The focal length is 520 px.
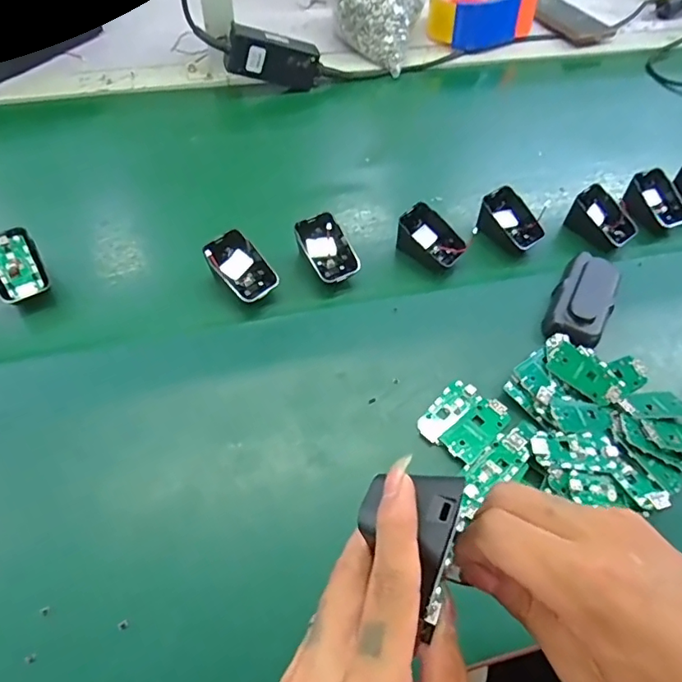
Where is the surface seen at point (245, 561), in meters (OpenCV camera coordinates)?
(-0.068, 0.156, 0.368)

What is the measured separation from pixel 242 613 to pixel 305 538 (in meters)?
0.063

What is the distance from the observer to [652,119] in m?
0.823

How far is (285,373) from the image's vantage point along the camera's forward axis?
0.445 meters

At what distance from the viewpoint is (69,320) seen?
0.498 metres

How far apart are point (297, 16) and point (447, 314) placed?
2.079ft

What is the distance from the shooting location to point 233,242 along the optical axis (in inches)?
19.37

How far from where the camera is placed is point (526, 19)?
2.563ft

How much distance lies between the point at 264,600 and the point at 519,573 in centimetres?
21.5

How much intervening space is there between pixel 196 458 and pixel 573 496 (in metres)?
0.287

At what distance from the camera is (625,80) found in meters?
0.810

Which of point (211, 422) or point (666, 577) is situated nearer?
point (666, 577)

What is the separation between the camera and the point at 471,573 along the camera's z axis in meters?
0.229

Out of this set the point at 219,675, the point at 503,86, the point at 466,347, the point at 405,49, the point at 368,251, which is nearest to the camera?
the point at 219,675

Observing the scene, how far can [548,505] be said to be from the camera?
21.7 cm

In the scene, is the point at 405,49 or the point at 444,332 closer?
the point at 444,332

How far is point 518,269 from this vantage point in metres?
0.547

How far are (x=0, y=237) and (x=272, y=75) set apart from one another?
0.388 metres

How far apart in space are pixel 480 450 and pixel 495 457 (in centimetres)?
1.2

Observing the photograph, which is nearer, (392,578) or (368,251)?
(392,578)

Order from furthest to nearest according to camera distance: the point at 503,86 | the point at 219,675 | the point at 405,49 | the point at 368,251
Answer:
the point at 503,86, the point at 405,49, the point at 368,251, the point at 219,675

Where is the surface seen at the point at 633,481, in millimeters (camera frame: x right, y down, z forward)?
(221, 106, 393)

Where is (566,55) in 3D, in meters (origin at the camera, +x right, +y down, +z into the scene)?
(0.346, -0.439, 0.802)
